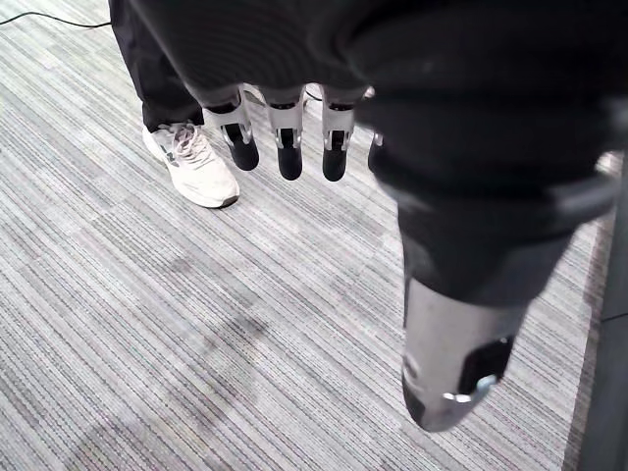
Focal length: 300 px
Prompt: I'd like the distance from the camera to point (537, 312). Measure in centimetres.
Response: The camera is 61.1 cm from point (537, 312).

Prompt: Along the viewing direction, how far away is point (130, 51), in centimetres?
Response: It's roughly 48.9 cm from the lens.

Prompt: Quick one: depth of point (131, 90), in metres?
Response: Roughly 0.750 m from the viewpoint.

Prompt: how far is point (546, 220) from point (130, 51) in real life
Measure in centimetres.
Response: Roughly 64.5 cm in a straight line.

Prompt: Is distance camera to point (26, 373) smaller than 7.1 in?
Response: no

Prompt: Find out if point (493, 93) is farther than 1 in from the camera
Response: yes

